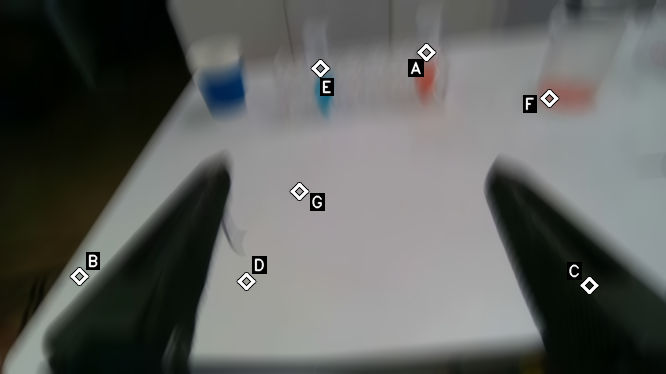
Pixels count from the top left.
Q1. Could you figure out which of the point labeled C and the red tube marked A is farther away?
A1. The red tube marked A

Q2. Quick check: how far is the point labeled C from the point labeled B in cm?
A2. About 39.4cm

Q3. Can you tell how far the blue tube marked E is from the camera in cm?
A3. About 46.6cm

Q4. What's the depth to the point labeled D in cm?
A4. About 29.6cm

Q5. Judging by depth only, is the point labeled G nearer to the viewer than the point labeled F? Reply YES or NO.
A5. YES

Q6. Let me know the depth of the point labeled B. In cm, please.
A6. About 32.2cm

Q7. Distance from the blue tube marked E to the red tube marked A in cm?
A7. About 14.5cm

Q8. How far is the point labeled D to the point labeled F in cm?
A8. About 45.6cm

